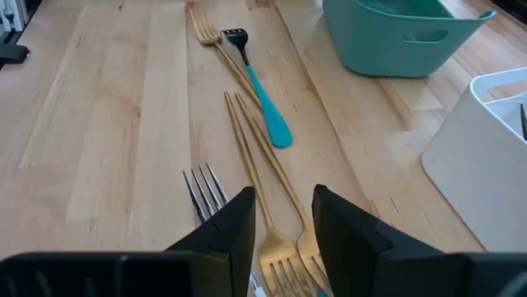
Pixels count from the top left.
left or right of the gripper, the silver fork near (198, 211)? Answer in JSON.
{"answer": "left"}
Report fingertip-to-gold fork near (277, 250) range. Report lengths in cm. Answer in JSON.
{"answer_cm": 9.3}
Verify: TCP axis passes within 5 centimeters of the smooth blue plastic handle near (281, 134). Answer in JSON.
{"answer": true}
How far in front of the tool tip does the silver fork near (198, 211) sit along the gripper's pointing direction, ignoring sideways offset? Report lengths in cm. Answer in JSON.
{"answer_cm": 7.7}
